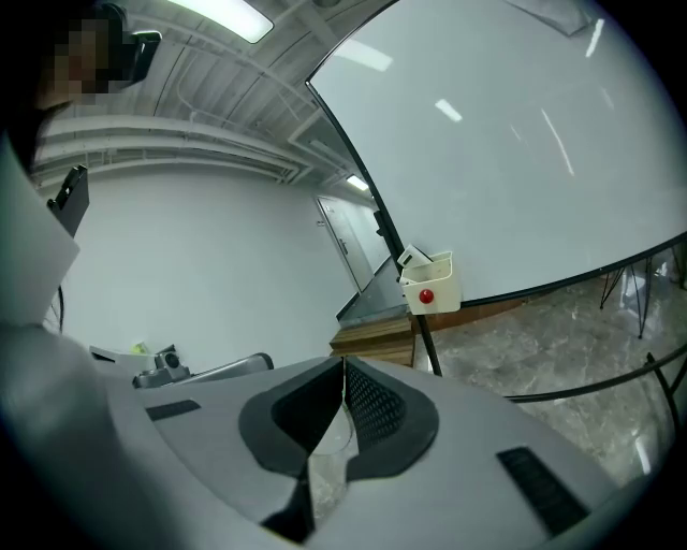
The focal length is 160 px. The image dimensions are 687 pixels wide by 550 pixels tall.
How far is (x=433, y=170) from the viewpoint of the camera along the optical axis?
31.0 centimetres

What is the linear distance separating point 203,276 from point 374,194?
1366mm

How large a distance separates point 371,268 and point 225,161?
339.1 cm

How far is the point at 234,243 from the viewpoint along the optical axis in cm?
136.3

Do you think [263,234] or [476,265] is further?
[263,234]

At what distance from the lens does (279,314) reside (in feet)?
5.05

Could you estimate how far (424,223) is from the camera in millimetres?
372

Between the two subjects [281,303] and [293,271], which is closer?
[281,303]

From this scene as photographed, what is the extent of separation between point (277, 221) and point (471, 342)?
244.8cm

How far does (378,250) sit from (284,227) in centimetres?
324.0

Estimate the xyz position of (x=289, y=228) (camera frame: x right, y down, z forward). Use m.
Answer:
(-0.746, -0.624, 2.076)

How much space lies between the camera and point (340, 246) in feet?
9.99

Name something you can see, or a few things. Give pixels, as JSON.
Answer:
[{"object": "cream holder", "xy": [434, 280]}, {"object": "whiteboard", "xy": [516, 161]}]

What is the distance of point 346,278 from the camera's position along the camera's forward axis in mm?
2823

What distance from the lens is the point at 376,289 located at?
2933 millimetres

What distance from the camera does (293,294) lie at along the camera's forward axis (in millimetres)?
1770

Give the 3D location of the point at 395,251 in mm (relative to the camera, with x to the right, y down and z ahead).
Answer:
(144, -65, 448)

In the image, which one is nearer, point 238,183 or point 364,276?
point 238,183
